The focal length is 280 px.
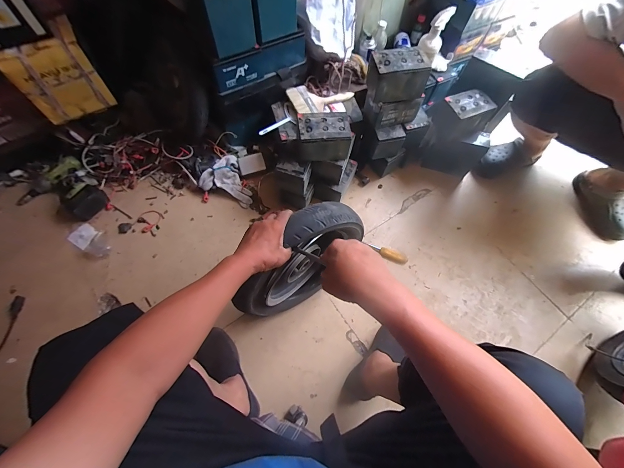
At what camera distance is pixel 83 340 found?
0.388 m

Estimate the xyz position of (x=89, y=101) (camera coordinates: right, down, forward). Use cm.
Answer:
(-62.3, -37.0, 77.9)

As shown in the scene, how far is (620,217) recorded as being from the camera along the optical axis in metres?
0.958

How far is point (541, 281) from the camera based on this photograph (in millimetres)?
935

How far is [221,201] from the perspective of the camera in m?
0.987

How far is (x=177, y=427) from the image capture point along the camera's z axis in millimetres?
380

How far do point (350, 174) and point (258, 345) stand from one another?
24.26 inches

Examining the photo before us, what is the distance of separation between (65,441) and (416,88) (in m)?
0.961

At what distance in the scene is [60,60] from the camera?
0.668m

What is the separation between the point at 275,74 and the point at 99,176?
68.1 cm

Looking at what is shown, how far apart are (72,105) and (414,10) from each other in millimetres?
1152

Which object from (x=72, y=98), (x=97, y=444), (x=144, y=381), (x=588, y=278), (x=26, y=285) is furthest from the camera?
(x=588, y=278)

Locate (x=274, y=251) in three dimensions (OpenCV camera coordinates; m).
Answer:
(-0.071, 0.032, 0.522)

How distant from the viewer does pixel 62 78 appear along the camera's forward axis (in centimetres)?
70.4

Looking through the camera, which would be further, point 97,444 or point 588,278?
point 588,278

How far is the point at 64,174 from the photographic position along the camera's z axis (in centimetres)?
90.1

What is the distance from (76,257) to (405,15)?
1.385 metres

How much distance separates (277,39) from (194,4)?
23.9cm

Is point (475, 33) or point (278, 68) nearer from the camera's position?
point (278, 68)

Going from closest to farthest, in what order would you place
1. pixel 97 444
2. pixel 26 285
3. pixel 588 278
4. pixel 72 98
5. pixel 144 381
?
pixel 97 444 → pixel 144 381 → pixel 72 98 → pixel 26 285 → pixel 588 278

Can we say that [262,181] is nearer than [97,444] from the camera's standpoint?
No

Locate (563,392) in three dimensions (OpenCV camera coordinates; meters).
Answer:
(0.310, 0.196, 0.344)

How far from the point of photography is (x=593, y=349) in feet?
2.729
